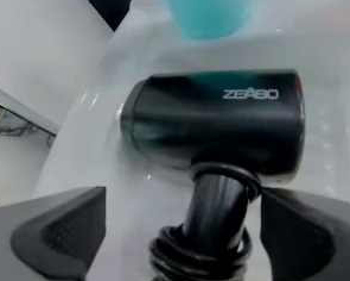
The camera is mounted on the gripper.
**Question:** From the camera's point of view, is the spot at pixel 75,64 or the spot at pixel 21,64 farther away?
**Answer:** the spot at pixel 75,64

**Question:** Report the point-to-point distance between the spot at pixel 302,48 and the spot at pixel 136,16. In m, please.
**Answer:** about 0.20 meters

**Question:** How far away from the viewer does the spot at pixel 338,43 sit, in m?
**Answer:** about 0.10 meters

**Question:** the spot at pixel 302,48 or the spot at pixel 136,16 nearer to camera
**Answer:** the spot at pixel 302,48

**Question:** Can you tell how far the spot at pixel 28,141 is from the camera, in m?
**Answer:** about 0.37 meters

